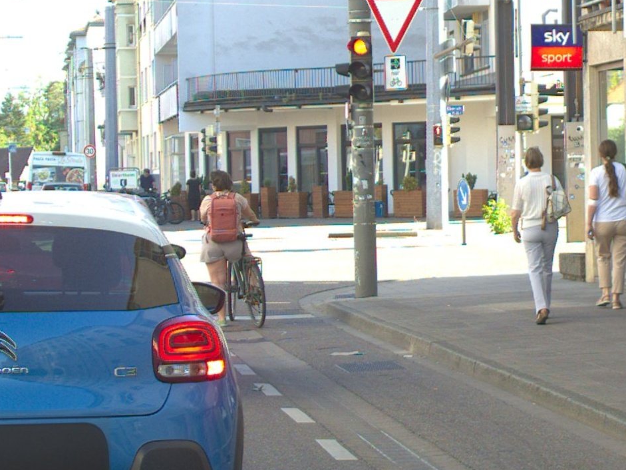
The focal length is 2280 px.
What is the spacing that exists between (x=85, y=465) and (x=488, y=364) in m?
10.4

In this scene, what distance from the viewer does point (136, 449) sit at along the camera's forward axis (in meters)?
7.48

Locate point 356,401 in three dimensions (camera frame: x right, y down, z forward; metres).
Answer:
(0.31, 1.18, 16.24)

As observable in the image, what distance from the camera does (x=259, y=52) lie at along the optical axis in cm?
7813

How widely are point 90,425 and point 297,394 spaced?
30.1 feet

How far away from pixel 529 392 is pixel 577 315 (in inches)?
231

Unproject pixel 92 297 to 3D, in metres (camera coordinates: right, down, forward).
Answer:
(-0.73, 0.21, 7.62)

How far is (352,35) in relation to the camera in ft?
258

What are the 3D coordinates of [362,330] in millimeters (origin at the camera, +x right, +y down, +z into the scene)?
(501, 967, 23253)

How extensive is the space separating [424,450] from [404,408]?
88.5 inches

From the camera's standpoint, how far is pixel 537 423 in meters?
14.3

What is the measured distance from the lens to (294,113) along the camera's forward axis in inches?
3047

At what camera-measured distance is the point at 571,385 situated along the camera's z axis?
605 inches

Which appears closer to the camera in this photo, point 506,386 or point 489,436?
point 489,436

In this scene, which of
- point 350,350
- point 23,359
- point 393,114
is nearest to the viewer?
point 23,359

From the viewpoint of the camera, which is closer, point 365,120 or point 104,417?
point 104,417

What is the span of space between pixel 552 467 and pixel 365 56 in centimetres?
6701

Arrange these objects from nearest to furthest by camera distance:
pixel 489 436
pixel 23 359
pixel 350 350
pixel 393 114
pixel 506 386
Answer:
pixel 23 359, pixel 489 436, pixel 506 386, pixel 350 350, pixel 393 114

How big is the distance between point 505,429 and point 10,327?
269 inches

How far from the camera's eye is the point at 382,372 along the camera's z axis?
18197 mm

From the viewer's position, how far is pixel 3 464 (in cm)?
743

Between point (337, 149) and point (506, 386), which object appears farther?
point (337, 149)

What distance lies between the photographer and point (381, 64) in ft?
258
